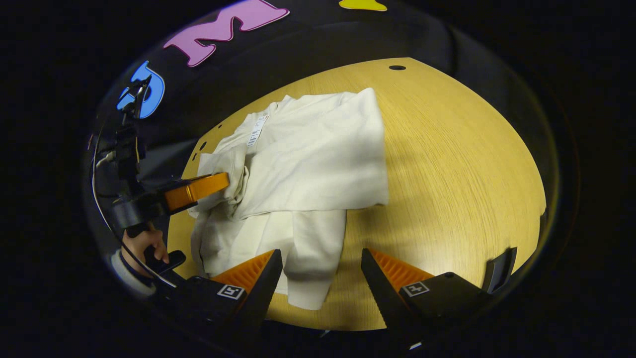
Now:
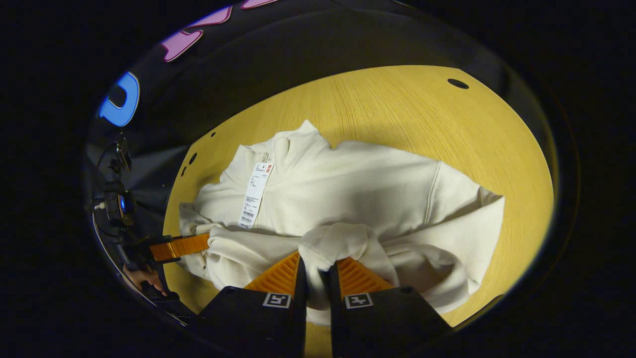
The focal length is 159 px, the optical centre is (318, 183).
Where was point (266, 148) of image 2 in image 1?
[264, 111]
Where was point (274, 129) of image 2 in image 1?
[268, 104]
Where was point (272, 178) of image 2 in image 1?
[267, 120]
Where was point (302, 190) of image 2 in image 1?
[282, 119]
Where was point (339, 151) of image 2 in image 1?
[299, 100]
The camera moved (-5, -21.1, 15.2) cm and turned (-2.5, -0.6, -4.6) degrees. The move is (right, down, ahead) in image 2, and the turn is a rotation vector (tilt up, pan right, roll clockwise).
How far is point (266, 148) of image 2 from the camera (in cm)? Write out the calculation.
In image 1: (264, 111)
Lens distortion: too large to triangulate
Depth ~ 26.2 cm
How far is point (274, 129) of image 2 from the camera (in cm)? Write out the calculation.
In image 1: (268, 104)
Lens distortion: too large to triangulate
Depth ~ 30.1 cm
